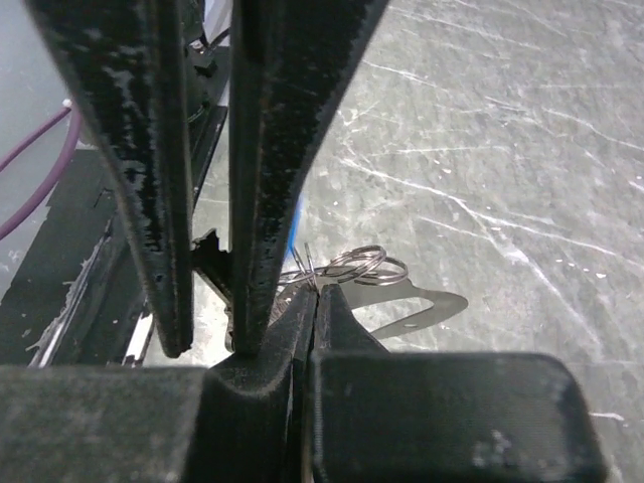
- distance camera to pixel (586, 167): 37cm
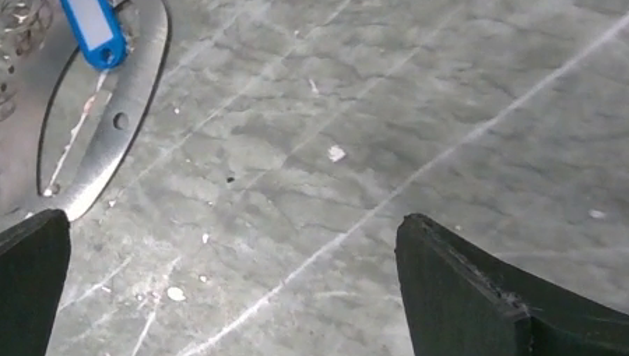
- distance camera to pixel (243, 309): 26cm
